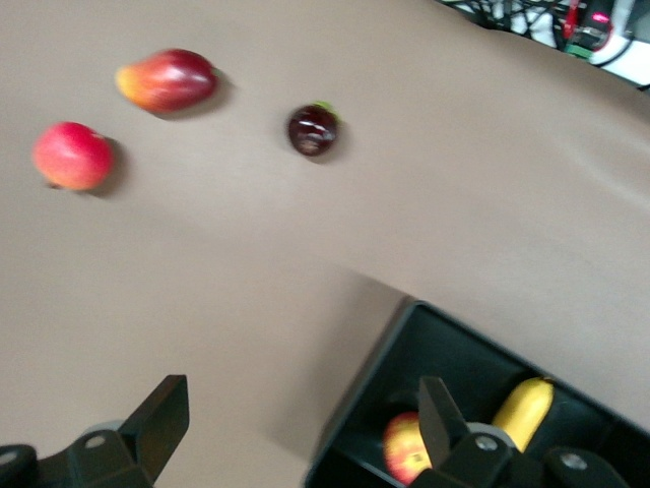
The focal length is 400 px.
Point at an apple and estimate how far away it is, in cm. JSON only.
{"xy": [73, 157], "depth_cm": 45.2}
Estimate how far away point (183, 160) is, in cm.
51.0
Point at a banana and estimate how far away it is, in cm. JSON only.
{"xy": [524, 409], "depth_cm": 44.8}
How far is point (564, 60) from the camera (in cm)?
46.7
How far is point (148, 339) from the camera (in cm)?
52.5
